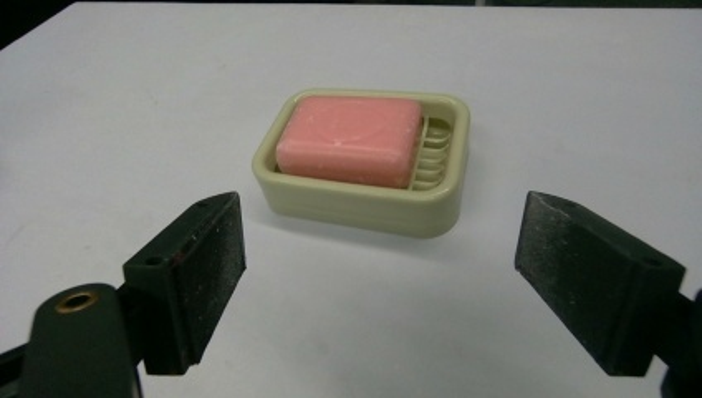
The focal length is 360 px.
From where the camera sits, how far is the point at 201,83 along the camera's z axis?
1.117 ft

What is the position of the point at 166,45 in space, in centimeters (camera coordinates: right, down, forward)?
(-20.6, -17.1, 40.0)

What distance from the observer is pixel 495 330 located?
166 mm

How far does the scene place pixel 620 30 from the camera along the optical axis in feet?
0.914

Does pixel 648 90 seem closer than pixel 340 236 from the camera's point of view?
No

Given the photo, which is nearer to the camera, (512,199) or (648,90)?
(512,199)

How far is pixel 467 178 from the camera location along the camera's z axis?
221mm

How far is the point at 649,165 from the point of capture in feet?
0.668

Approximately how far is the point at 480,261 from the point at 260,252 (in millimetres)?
125

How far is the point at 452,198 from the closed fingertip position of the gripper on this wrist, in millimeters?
85

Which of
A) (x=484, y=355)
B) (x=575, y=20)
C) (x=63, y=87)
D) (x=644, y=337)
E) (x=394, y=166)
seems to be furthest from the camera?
(x=63, y=87)

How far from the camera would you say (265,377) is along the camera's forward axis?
17.2 centimetres

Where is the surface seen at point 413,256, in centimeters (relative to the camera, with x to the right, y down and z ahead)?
(3.4, 3.1, 19.6)

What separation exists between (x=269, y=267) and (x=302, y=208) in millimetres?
39

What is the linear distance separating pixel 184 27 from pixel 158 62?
68mm

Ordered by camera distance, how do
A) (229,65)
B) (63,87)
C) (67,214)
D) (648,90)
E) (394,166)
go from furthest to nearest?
(63,87) > (229,65) > (67,214) > (648,90) > (394,166)

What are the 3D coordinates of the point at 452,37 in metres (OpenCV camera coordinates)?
(0.089, -0.140, 0.311)

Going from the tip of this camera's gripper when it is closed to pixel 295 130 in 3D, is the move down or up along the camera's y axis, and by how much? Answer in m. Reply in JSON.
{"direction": "up", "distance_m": 0.046}

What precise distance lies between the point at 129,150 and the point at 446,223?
0.866 ft

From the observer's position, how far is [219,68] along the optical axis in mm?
351

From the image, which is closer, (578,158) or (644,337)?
(644,337)

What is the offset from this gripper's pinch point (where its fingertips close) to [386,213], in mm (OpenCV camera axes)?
(11, 1, 81)

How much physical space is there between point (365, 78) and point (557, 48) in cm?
15.1

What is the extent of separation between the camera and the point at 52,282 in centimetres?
23.0

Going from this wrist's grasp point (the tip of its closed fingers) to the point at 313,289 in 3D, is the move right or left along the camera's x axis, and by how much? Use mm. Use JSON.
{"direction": "left", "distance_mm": 29}

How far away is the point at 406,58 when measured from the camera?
1.002 ft

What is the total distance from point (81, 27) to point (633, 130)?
2.019 ft
